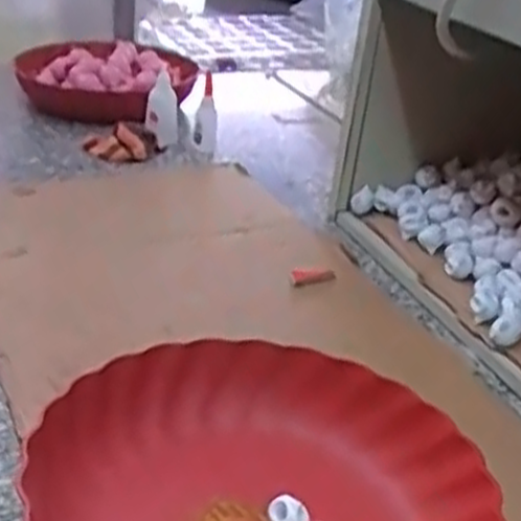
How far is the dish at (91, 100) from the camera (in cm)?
114.7
